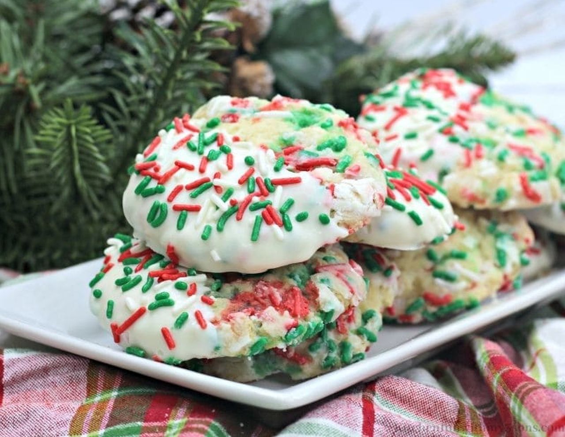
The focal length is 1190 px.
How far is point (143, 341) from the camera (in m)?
0.287
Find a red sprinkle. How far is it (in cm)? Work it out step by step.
Pixel: (316, 163)
Opposite edges: (294, 166), (337, 160)
Span in pixels = sqrt((337 - 294)^2 + (166 - 160)^2) = 43 px
Physical span: about 1.1 cm
Depth = focal length * physical span / span in pixels = 1190 * 1.1 / 43 = 30.4 cm
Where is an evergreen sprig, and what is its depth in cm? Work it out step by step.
Pixel: (395, 66)
Opposite edges: (327, 85), (506, 48)
Span in pixels = sqrt((506 - 327)^2 + (85 - 48)^2) = 183 px
Physical span: about 7.0 cm
Depth = focal length * physical span / span in pixels = 1190 * 7.0 / 183 = 45.5 cm
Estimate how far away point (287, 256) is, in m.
0.285
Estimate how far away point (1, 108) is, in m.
0.368
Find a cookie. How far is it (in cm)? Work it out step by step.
Pixel: (219, 302)
Opposite edges: (92, 305), (363, 298)
Span in pixels = sqrt((363 - 92)^2 + (305 - 298)^2) = 271 px
Physical span: about 6.6 cm
Depth = focal length * physical span / span in pixels = 1190 * 6.6 / 271 = 29.0 cm
